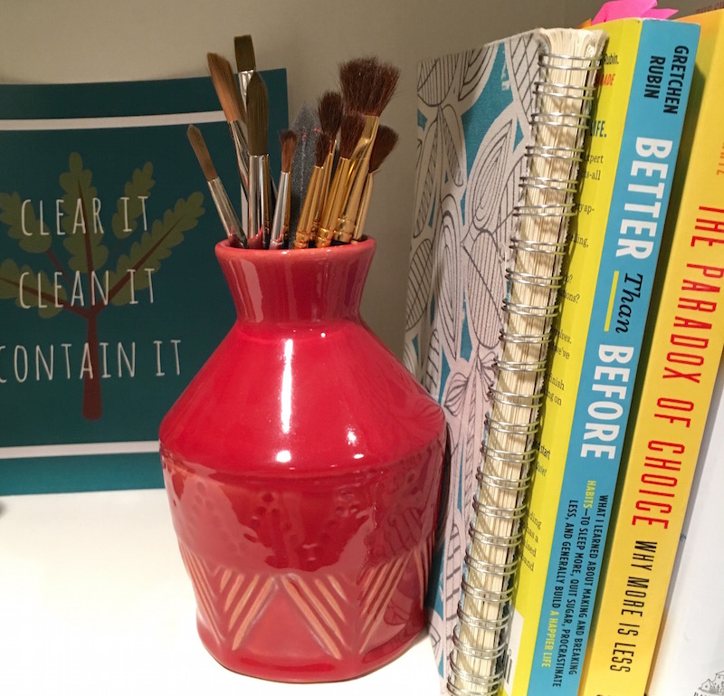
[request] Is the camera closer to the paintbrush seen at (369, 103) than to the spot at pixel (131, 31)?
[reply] Yes.
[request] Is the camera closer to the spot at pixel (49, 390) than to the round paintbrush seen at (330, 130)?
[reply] No.
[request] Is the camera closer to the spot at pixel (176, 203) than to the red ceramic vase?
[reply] No.
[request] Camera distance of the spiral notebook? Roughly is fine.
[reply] 35 cm.
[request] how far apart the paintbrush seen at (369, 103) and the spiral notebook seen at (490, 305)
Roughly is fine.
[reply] 8 cm.
